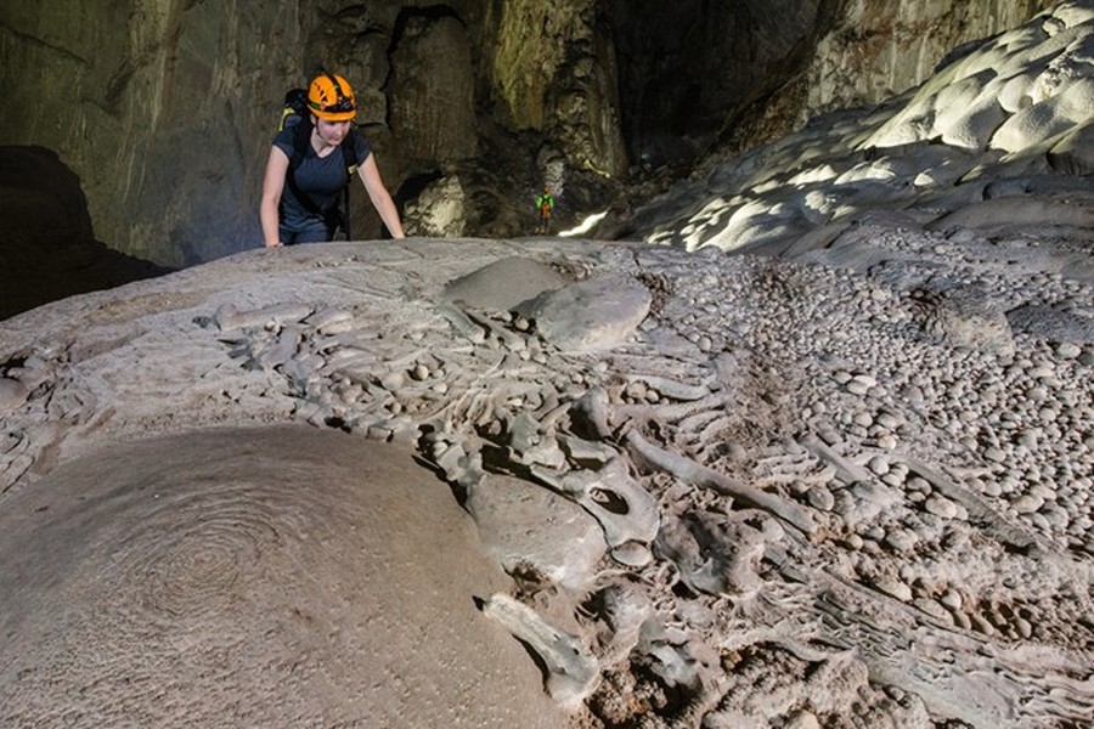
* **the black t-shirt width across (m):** 0.36
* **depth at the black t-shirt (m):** 3.48
